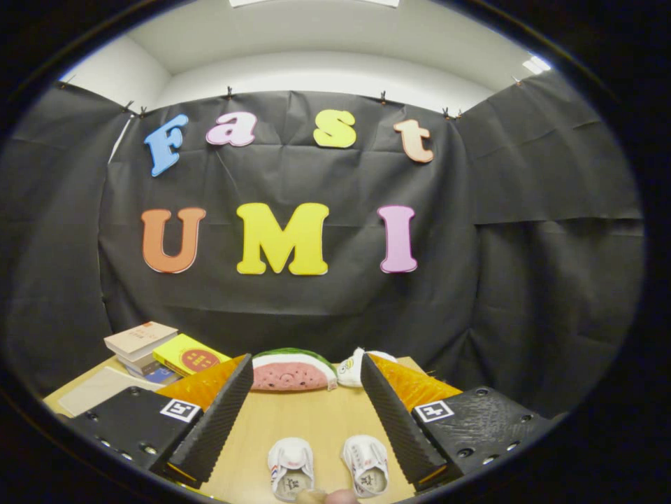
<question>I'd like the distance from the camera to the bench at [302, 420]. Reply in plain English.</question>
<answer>In this image, the depth of the bench at [302, 420] is roughly 399 mm.</answer>
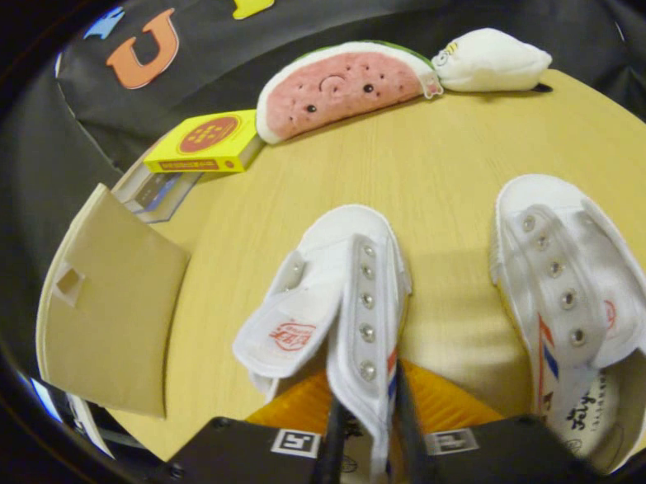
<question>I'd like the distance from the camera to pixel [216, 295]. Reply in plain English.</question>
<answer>In this image, the depth of pixel [216, 295] is roughly 267 mm.</answer>
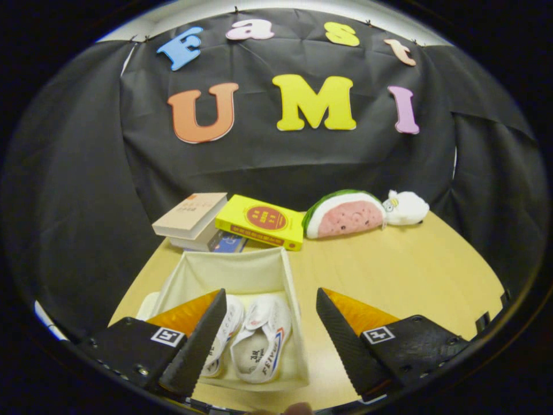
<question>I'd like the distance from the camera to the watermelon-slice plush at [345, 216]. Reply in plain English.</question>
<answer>In this image, the depth of the watermelon-slice plush at [345, 216] is roughly 541 mm.</answer>
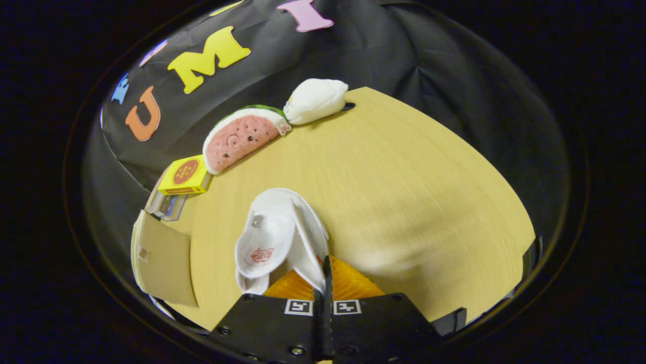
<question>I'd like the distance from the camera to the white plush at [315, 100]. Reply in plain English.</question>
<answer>In this image, the depth of the white plush at [315, 100] is roughly 341 mm.</answer>
